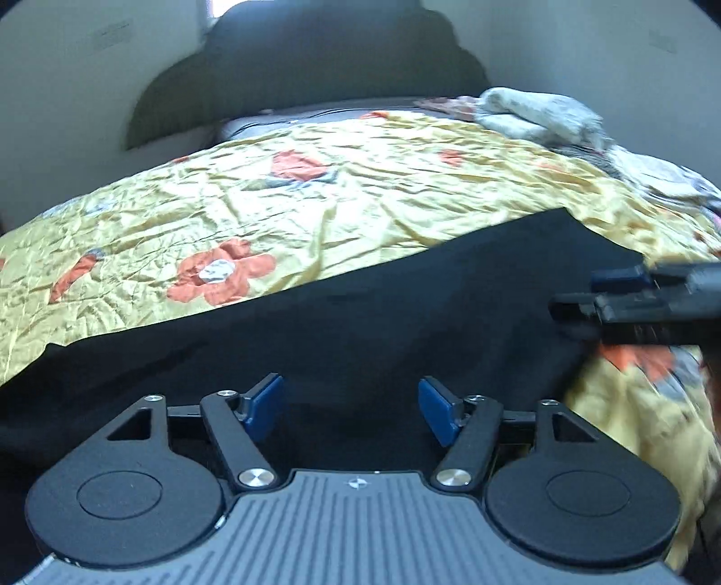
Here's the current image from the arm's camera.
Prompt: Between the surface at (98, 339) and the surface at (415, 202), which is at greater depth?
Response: surface at (415, 202)

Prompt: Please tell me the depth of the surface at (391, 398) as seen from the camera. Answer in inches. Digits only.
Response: 6.9

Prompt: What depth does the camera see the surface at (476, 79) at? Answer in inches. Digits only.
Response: 65.2

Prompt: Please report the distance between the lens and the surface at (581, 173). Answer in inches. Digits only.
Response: 21.2

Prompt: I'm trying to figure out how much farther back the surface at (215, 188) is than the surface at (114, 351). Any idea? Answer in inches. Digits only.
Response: 9.9

